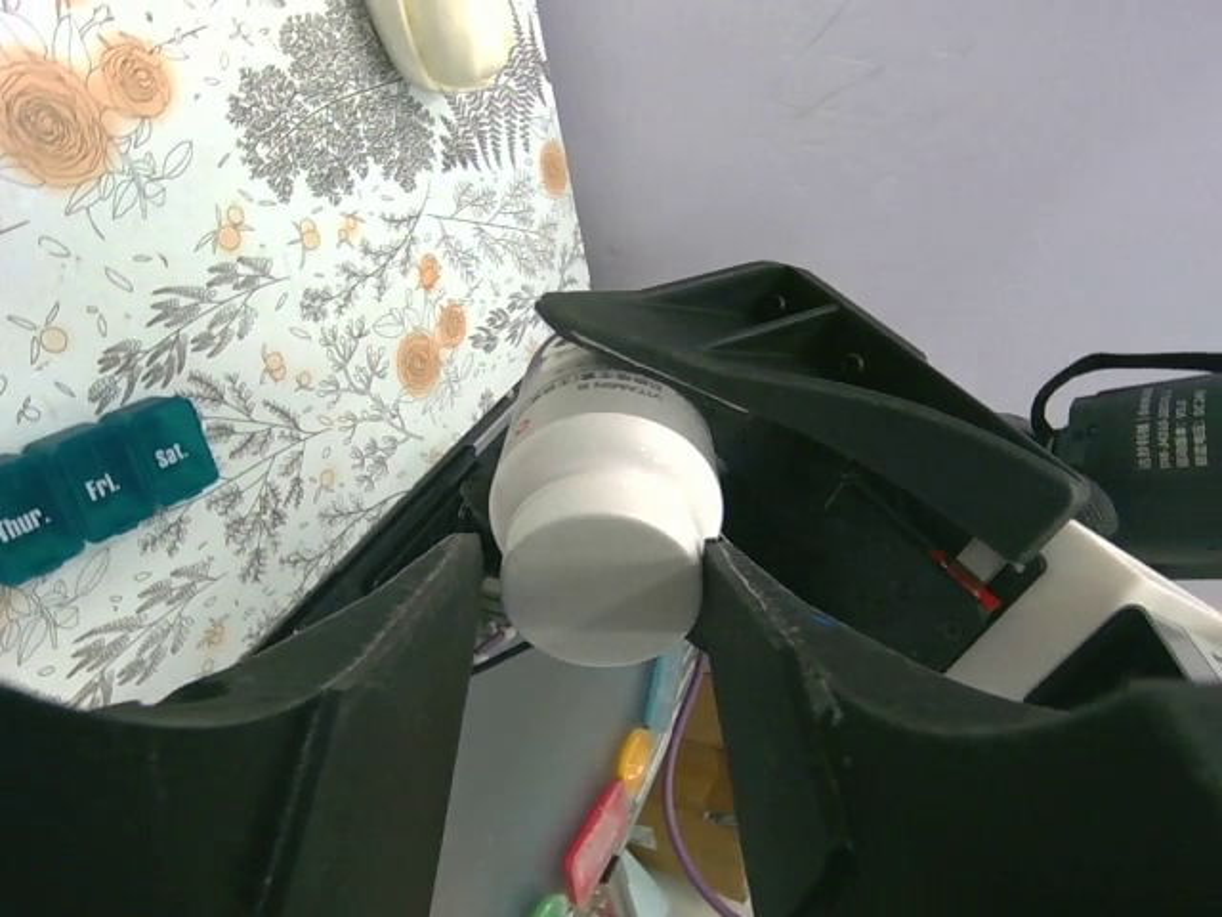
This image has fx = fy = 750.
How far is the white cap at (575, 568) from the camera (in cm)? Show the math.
Actual size ~ 3.7 cm
Endpoints: (503, 568), (699, 568)
Size in the image = 699 - 503 = 196 px
Distance = focal length * actual size / size in the image = 750 * 3.7 / 196 = 14.2 cm
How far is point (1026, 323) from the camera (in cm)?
56.6
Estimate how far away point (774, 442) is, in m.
0.217
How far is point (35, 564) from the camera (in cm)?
25.3
